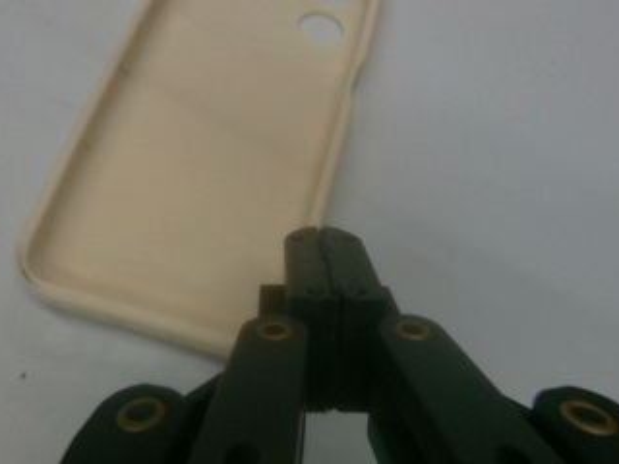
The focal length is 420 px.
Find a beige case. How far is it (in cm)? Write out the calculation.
Location: (196, 169)
Edge pixels: (98, 94), (323, 206)
Apparent size = √((323 − 98)² + (206 − 94)²) = 251 px
Real size ≈ 8.8 cm
Distance = focal length × real size / apparent size = 420 × 8.8 / 251 = 14.7 cm
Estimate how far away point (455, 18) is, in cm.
17.2
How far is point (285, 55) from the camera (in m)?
0.157
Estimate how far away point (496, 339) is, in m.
0.126
